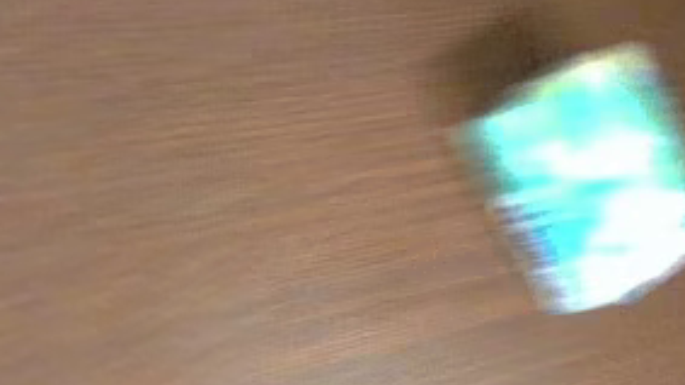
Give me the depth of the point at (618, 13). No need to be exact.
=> 30 cm
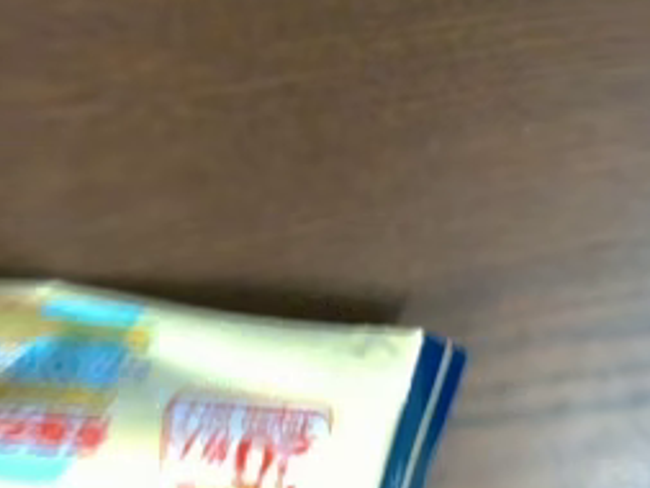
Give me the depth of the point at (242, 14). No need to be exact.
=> 19 cm
